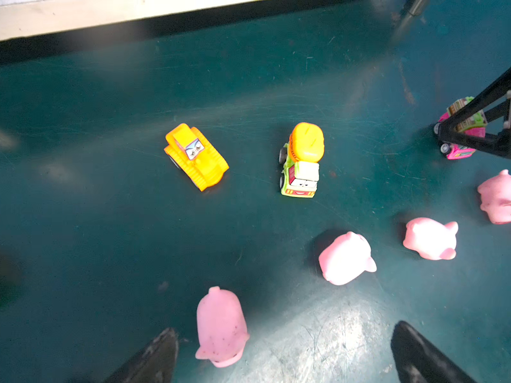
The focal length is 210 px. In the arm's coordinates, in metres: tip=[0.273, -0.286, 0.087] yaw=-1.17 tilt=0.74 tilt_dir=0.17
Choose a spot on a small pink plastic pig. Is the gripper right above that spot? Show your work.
Small pink plastic pig: at (222, 326)
Spot straight below the gripper: (260, 306)
Offset right in the image ≈ -0.026 m
Offset up in the image ≈ -0.006 m
Image right, in the arm's axes = (cos(yaw), sin(yaw)) = (cos(-1.17), sin(-1.17)) = (0.390, -0.921)
Image up, in the arm's axes = (-sin(yaw), cos(yaw)) = (0.921, 0.390)
Move = offset right · image right + offset up · image up = -0.026 · (0.390, -0.921) + (-0.006) · (0.921, 0.390) = (-0.016, 0.022) m
New position = tip + move = (0.273, -0.286) + (-0.016, 0.022) = (0.257, -0.264) m
Distance to move = √((-0.016)² + 0.022²) = 0.027 m
Lined up (within 0.02 m)? 0.027 ≥ 0.02, so no
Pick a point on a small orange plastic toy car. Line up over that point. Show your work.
Small orange plastic toy car: at (192, 153)
Spot straight below the gripper: (260, 306)
Offset right in the image ≈ -0.053 m
Offset up in the image ≈ 0.101 m
Image right, in the arm's axes = (cos(yaw), sin(yaw)) = (cos(-1.17), sin(-1.17)) = (0.390, -0.921)
Image up, in the arm's axes = (-sin(yaw), cos(yaw)) = (0.921, 0.390)
Move = offset right · image right + offset up · image up = -0.053 · (0.390, -0.921) + 0.101 · (0.921, 0.390) = (0.072, 0.088) m
New position = tip + move = (0.273, -0.286) + (0.072, 0.088) = (0.345, -0.198) m
Distance to move = √(0.072² + 0.088²) = 0.114 m
Lined up already (within 0.02 m)? 0.114 ≥ 0.02, so no
